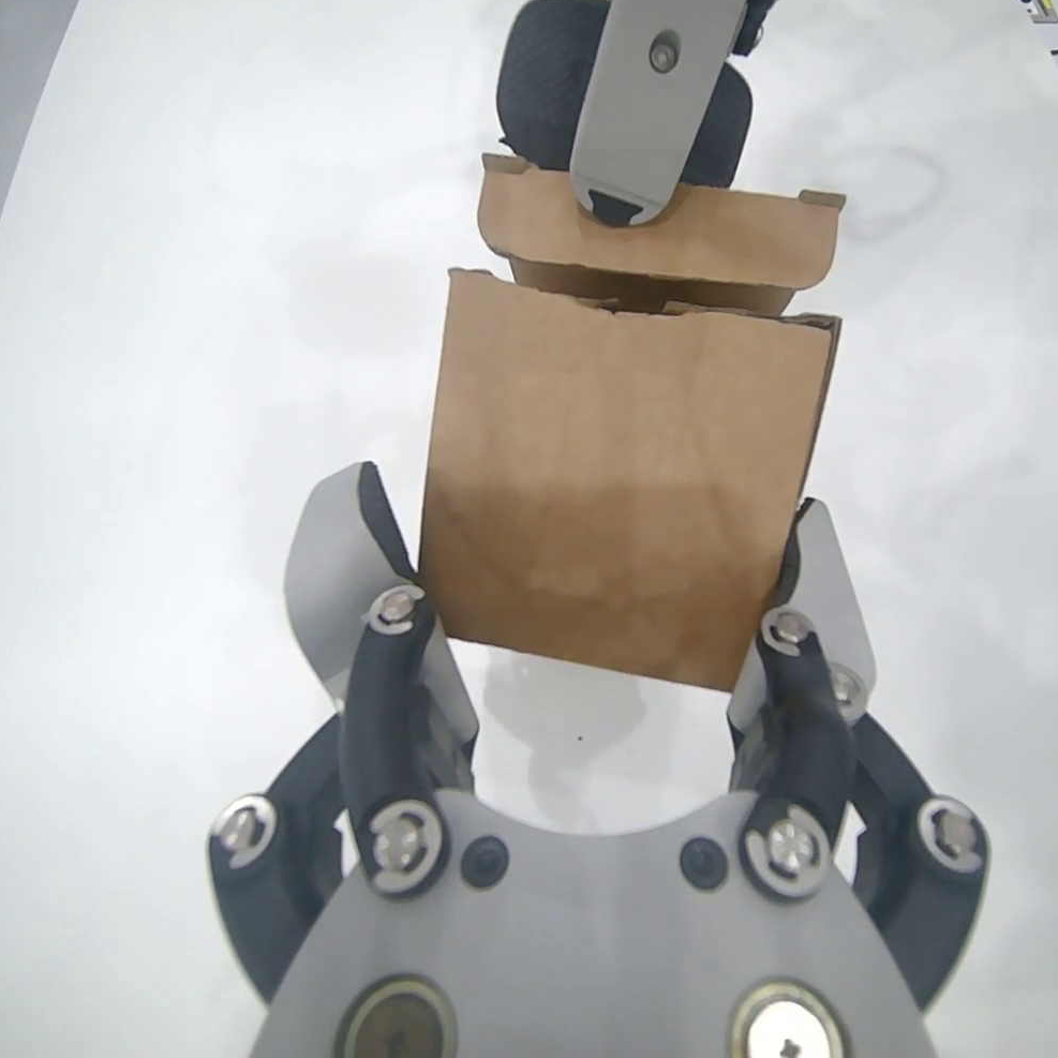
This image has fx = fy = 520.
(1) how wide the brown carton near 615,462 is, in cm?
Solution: 7.7cm
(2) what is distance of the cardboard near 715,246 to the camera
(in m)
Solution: 0.099m
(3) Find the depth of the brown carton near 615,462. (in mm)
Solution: 105mm
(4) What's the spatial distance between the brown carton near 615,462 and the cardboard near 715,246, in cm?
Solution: 4.7cm
